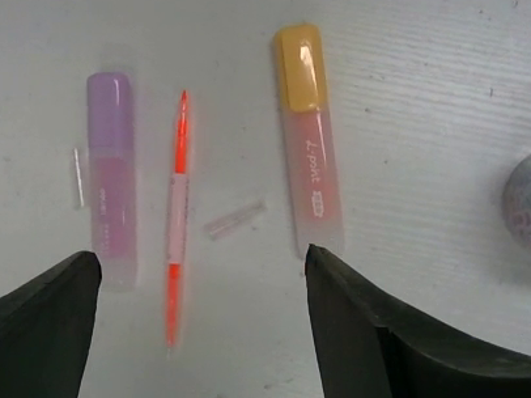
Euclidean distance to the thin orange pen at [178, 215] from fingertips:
132 millimetres
